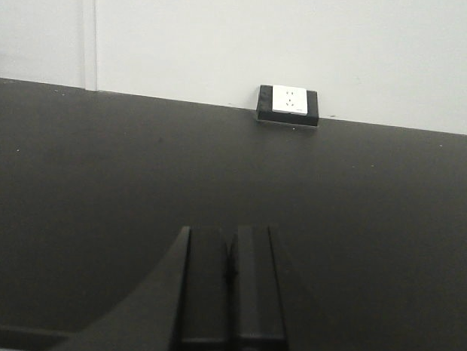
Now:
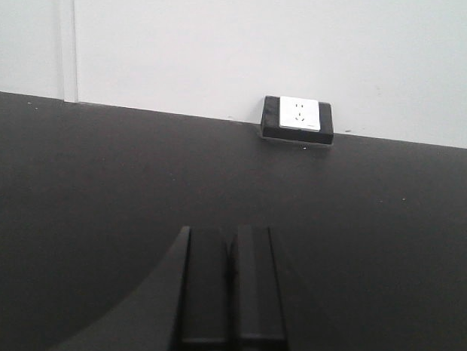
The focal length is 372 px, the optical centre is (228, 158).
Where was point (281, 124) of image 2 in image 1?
[274, 109]
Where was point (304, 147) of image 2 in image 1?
[293, 128]
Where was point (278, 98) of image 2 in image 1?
[271, 87]
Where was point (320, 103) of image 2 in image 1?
[308, 91]
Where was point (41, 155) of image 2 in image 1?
[75, 129]
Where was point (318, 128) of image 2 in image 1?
[305, 112]
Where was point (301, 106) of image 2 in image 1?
[291, 93]
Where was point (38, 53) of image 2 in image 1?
[64, 47]
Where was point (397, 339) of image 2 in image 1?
[349, 249]
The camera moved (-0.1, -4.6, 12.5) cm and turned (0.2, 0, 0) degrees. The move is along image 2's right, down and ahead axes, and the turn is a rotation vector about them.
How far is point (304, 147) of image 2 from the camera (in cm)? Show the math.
Match in image 1: (293, 128)
Lens distortion: small
With the camera's turn undone = (293, 128) rotated by (-0.2, 0, 0) degrees = (293, 129)
Parallax in y = 129 - 147 = -18 px
Pixels from centre = 129 - 158 = -29 px
Depth = (focal length × move down - pixels from centre × move ahead) / parallax = (372 × (-4.6) - (-29) × 12.5) / (-18) = (-1711.2 - (-362.5)) / (-18) = -1348.7 / (-18) = 74.9 cm
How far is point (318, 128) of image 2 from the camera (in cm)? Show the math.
Match in image 1: (305, 112)
Lens distortion: small
With the camera's turn undone = (305, 112) rotated by (-0.2, 0, 0) degrees = (305, 113)
Parallax in y = 113 - 128 = -15 px
Pixels from centre = 113 - 158 = -45 px
Depth = (focal length × move down - pixels from centre × move ahead) / parallax = (372 × (-4.6) - (-45) × 12.5) / (-15) = (-1711.2 - (-562.5)) / (-15) = -1148.7 / (-15) = 76.6 cm
